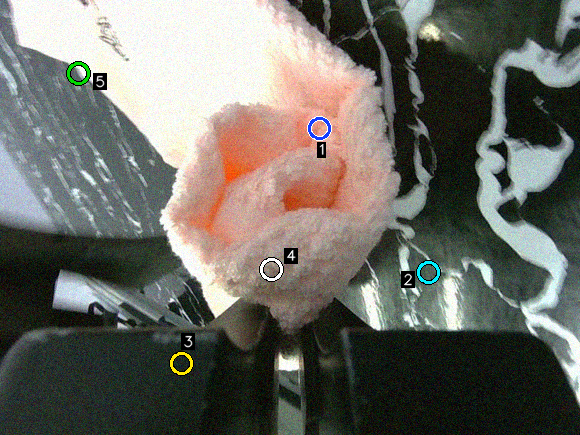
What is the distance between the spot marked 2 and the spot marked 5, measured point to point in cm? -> about 27.7 centimeters
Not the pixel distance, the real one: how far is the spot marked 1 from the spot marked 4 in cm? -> about 5.5 centimeters
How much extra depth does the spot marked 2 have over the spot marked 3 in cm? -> about 11.5 centimeters
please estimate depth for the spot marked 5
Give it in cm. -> about 26.1 centimeters
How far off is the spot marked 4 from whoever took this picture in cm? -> about 8.9 centimeters
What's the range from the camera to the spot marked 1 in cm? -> about 12.0 centimeters
